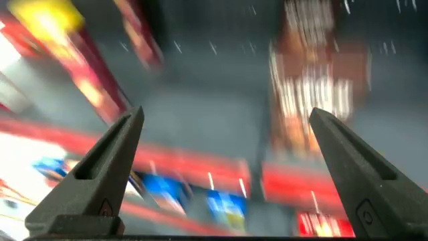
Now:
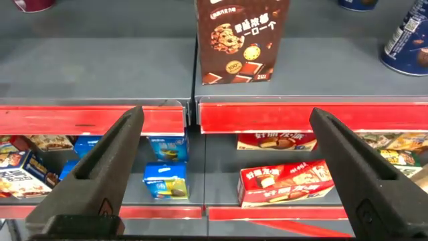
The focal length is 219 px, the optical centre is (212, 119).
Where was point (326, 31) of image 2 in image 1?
[409, 102]
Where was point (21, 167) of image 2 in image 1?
hidden
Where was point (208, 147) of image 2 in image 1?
hidden
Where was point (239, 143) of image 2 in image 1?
hidden
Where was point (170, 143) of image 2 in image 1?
hidden
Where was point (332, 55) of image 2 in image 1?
[410, 133]
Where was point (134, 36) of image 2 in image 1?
[217, 91]
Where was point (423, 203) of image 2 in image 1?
on the gripper
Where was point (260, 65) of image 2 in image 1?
hidden
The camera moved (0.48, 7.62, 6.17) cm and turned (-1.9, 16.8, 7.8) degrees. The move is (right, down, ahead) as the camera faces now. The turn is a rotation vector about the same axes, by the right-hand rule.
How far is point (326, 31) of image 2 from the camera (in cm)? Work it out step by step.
In image 1: (409, 102)
Lens distortion: small
With the camera's turn undone = (409, 102) rotated by (1.9, -16.8, -7.8) degrees = (312, 80)
Disparity in y = 80 − 31 = 49 px
Pixels from centre = 80 − 119 = -39 px
Depth = (focal length × move down − pixels from centre × move ahead) / disparity = (219 × 7.62 − (-39) × 6.17) / 49 = (1668.78 − (-240.63)) / 49 = 1909.41 / 49 = 39.0 cm
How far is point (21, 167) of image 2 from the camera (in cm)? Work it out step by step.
In image 1: hidden, so can't triangulate
Depth ≈ 50.1 cm
